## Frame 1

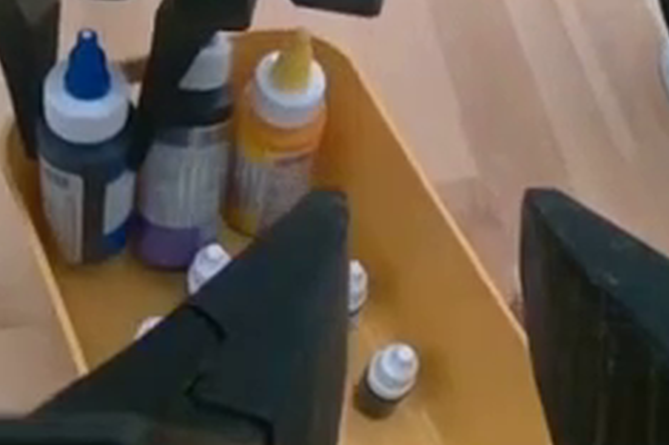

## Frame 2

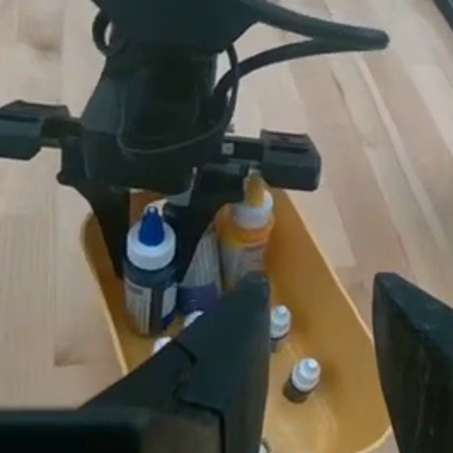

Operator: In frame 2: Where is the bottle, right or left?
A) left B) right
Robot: A) left
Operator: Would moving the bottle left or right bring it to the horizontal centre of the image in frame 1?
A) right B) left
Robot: A) right
